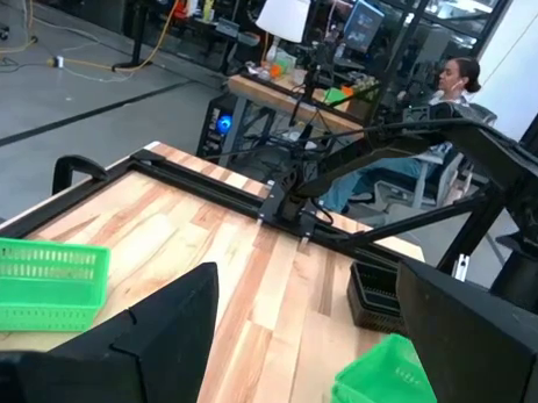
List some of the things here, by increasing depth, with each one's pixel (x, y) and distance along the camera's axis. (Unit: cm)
1. black plastic basket: [374, 304], 62.7 cm
2. wooden desk: [248, 91], 210.4 cm
3. black computer tower: [219, 122], 296.6 cm
4. computer monitor: [364, 21], 356.7 cm

